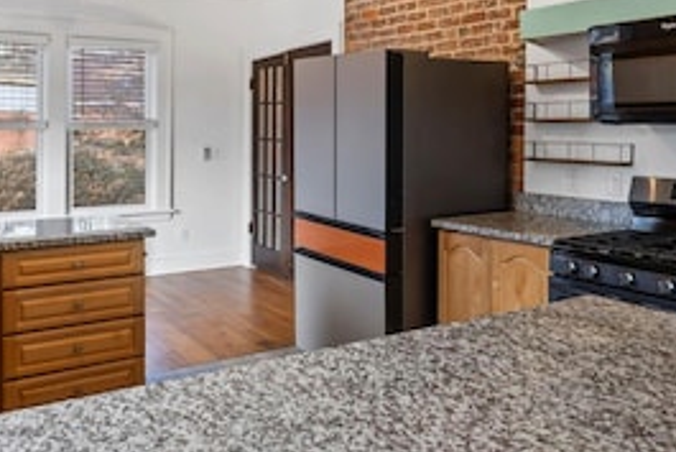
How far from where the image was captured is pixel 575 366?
4.31 feet

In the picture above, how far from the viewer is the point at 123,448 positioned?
101 cm

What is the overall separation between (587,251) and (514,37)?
4.67ft

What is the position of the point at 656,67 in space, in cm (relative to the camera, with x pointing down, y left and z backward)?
(-63, -125, -279)

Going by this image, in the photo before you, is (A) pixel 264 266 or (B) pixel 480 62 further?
(A) pixel 264 266

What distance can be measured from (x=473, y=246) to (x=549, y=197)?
1.82ft

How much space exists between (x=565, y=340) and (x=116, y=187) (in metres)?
5.33

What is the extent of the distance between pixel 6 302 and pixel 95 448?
220 cm

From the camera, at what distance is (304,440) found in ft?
3.39

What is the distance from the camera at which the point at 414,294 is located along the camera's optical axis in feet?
11.9

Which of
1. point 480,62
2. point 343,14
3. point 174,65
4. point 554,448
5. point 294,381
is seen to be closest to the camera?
point 554,448

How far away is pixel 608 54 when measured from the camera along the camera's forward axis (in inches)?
116

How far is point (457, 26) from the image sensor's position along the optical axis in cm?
411

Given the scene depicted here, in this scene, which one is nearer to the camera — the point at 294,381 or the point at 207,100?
the point at 294,381

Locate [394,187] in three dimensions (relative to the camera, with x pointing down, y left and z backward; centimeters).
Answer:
(-20, -27, -349)

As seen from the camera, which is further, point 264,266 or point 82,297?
point 264,266

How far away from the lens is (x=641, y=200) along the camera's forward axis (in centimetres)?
321

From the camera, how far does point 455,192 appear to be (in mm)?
3675

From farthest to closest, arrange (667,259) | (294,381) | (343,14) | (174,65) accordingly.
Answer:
1. (174,65)
2. (343,14)
3. (667,259)
4. (294,381)

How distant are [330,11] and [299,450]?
185 inches

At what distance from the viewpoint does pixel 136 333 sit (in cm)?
326

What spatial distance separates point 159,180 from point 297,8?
6.27ft

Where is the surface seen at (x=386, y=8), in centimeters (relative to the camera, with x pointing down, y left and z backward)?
(-144, -32, -467)
